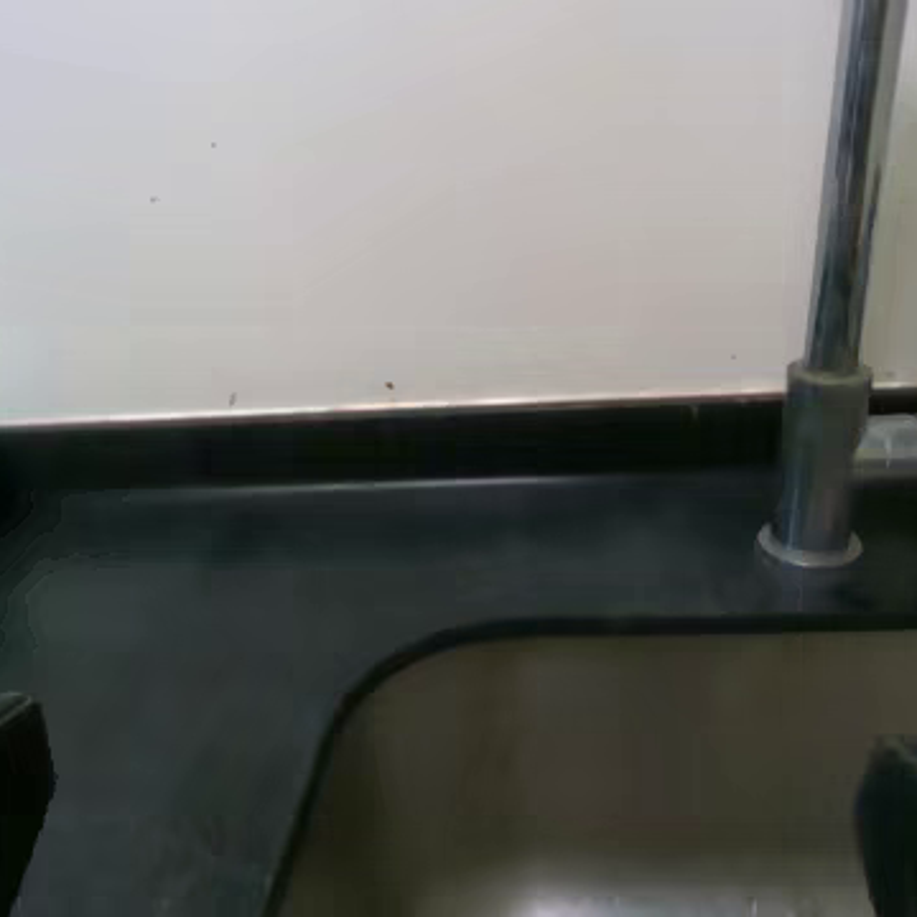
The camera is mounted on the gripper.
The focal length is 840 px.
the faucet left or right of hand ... right
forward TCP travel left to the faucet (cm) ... 23
